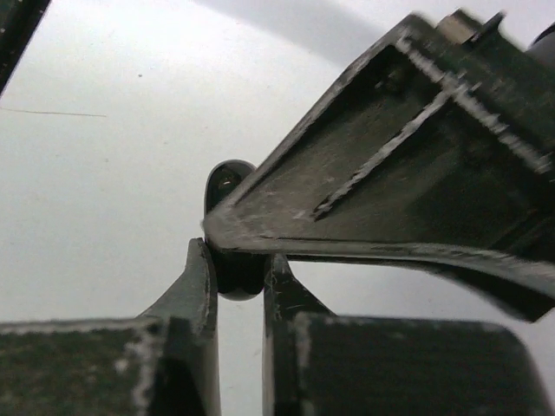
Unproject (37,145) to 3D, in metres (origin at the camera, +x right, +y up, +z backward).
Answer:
(-0.178, 0.047, -0.261)

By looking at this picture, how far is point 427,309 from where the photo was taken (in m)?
0.348

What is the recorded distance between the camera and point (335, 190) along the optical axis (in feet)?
0.370

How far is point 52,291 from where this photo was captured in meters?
0.247

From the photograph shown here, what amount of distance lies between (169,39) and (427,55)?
270 mm

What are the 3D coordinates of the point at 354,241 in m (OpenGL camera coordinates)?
(0.022, -0.010, -0.109)

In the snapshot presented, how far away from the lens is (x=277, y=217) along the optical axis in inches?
4.55

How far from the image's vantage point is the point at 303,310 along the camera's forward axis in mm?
83

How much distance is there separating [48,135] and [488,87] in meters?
0.281

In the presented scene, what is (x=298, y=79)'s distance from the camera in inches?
13.61

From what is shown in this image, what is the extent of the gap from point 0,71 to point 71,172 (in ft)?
0.307

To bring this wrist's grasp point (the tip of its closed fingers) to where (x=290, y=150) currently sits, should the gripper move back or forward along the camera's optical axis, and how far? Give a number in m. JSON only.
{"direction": "back", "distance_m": 0.033}

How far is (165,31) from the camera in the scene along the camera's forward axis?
0.310 metres

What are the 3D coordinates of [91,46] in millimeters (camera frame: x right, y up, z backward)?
(-150, 130, -287)

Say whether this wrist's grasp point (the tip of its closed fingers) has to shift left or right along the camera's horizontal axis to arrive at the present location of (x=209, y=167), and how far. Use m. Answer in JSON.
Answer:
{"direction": "left", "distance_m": 0.043}

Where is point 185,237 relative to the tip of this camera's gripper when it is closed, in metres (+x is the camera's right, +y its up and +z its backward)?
(-0.059, -0.005, -0.136)

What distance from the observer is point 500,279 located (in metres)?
0.151

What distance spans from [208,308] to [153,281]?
20.6 cm

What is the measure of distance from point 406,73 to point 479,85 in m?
0.019

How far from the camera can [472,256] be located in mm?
97

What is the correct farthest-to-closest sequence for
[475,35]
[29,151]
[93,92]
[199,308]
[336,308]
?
[336,308] → [93,92] → [29,151] → [475,35] → [199,308]

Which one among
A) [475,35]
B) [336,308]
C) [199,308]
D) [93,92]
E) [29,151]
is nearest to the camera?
[199,308]

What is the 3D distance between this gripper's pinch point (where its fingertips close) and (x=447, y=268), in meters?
0.081

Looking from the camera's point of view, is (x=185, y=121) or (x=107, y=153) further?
(x=185, y=121)

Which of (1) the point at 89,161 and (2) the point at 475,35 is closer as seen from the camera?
(2) the point at 475,35

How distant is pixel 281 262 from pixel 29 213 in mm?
222

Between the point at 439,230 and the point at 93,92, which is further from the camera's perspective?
the point at 93,92
